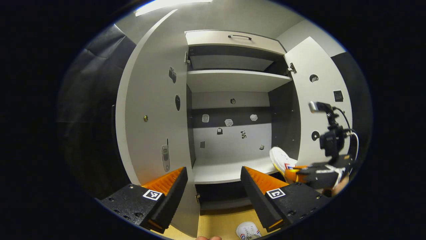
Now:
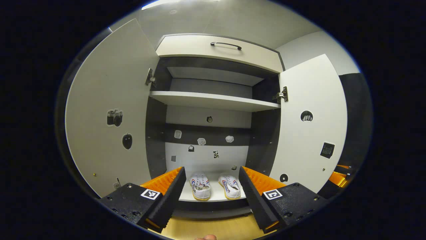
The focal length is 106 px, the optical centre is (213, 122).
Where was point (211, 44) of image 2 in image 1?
[229, 36]
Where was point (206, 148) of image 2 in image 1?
[233, 129]
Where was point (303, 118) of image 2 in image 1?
[311, 80]
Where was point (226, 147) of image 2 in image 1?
[252, 125]
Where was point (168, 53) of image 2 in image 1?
[196, 42]
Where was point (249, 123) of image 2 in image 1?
[268, 102]
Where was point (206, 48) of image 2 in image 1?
[226, 39]
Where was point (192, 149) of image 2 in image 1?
[221, 131]
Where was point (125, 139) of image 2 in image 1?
[175, 95]
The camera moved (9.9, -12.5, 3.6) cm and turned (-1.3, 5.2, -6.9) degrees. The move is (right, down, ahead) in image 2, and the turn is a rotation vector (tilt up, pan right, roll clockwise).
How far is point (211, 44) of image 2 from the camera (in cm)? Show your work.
Same point in image 1: (229, 36)
Lens distortion: too large to triangulate
Depth by eye ≈ 30.2 cm
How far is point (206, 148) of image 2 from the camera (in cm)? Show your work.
Same point in image 1: (233, 129)
Lens distortion: too large to triangulate
Depth by eye ≈ 58.6 cm
